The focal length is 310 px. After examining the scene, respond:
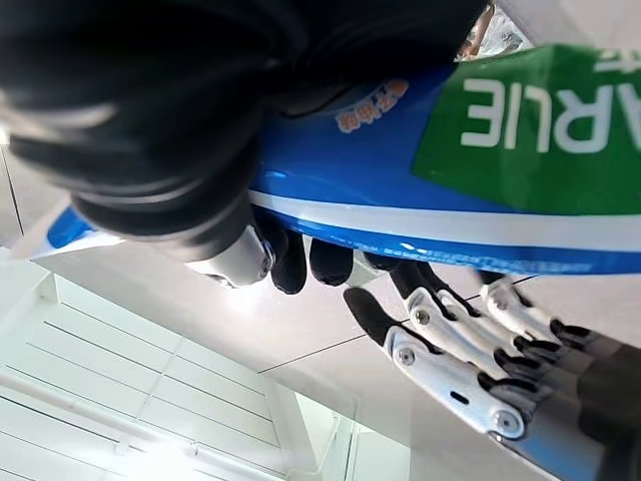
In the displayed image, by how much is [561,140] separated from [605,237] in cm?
2.2

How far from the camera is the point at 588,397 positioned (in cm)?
13.1

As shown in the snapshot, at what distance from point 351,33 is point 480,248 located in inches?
2.18

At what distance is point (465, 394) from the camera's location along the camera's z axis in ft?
0.488

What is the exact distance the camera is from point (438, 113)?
2.74 inches

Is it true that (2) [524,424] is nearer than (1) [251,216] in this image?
No

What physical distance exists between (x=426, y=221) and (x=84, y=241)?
0.467 feet

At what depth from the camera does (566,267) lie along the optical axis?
0.242ft

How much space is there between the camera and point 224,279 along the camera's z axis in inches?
4.09

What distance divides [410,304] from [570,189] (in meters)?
0.144

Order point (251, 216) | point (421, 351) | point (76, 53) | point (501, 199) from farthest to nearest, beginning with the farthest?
point (421, 351) > point (251, 216) > point (501, 199) > point (76, 53)

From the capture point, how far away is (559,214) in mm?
65

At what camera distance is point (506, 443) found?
136 mm

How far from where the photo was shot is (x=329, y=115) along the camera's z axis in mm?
77

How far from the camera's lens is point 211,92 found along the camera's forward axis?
57 mm

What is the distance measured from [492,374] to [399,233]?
4.70 inches

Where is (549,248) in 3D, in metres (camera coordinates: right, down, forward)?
(0.053, -0.002, 0.070)

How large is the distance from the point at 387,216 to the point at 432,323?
12.8cm

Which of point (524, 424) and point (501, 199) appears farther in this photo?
point (524, 424)

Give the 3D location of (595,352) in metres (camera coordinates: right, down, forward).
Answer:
(0.141, 0.047, 0.154)

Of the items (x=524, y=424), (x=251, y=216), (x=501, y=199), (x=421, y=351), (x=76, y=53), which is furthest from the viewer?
(x=421, y=351)

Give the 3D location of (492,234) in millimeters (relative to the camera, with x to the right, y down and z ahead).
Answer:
(41, -5, 71)

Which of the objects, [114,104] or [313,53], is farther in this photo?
[313,53]
